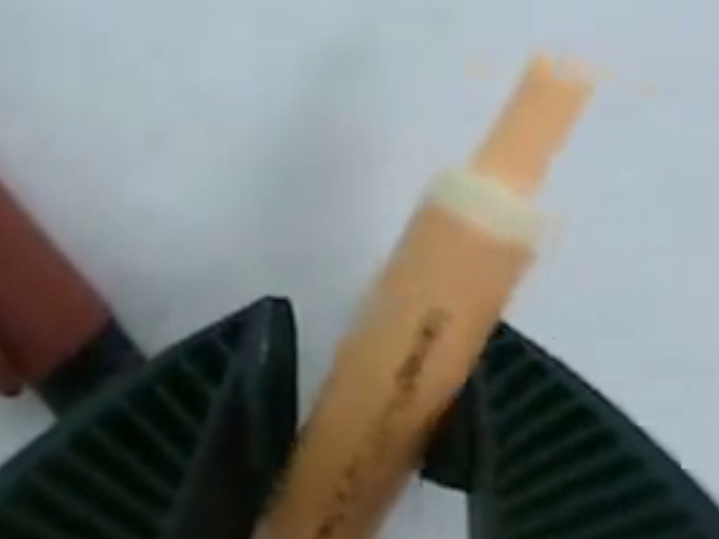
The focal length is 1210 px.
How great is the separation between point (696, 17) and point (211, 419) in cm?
7.2

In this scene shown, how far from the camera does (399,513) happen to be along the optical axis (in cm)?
15.4

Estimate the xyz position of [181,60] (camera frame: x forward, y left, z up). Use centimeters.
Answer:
(14.2, 2.1, 2.5)

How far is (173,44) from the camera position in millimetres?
142

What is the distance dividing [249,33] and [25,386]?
0.05 metres

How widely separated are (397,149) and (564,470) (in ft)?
0.16

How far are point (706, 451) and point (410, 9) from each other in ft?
0.21

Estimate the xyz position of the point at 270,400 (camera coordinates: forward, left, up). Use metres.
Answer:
(0.123, 0.009, -0.013)

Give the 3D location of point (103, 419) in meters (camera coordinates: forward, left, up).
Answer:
(0.110, 0.023, -0.013)

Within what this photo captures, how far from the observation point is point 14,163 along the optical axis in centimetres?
14.7

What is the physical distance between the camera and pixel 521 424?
113 millimetres

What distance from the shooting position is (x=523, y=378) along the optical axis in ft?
0.39

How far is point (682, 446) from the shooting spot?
0.15 meters

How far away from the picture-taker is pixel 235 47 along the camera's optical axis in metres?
0.14

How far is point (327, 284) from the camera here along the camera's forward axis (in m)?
0.15

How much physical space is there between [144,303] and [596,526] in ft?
0.23

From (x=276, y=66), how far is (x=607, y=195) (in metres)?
0.04

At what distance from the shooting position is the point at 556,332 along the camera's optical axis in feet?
0.48
